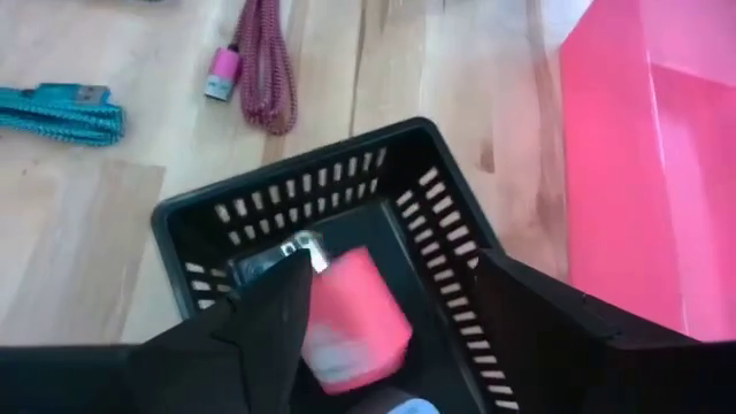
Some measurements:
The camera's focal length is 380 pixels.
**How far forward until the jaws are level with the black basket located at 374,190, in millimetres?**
80mm

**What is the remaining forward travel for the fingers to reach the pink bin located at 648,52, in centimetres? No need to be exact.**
10cm

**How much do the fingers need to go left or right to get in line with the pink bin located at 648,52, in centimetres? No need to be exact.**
13cm right

